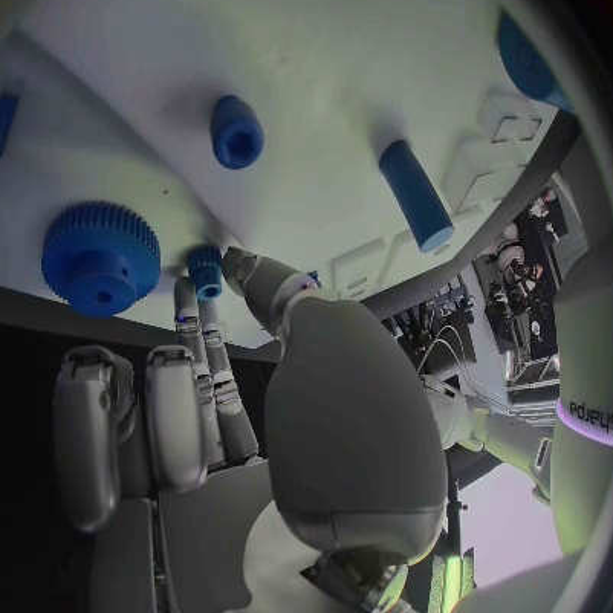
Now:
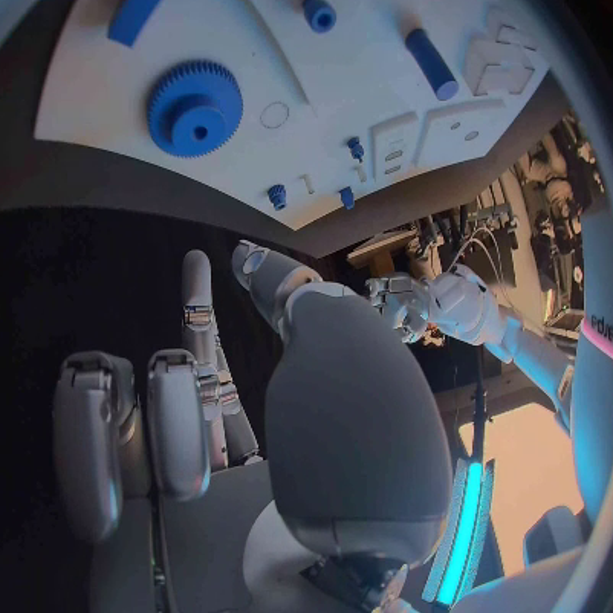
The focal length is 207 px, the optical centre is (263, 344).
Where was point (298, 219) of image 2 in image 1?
[253, 342]
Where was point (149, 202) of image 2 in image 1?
[79, 329]
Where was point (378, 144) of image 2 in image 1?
[339, 276]
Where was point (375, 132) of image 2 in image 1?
[336, 265]
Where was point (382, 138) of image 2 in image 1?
[345, 270]
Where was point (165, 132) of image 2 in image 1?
[68, 286]
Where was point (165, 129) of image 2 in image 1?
[67, 283]
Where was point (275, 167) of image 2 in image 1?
[220, 305]
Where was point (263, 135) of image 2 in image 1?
hidden
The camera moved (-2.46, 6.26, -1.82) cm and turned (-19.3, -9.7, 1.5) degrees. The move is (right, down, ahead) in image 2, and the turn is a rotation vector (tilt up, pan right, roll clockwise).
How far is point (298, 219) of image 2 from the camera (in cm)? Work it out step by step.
In image 1: (253, 342)
Lens distortion: too large to triangulate
Depth by eye ≈ 34.2 cm
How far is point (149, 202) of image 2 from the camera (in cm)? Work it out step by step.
In image 1: (79, 329)
Lens distortion: too large to triangulate
Depth by eye ≈ 18.5 cm
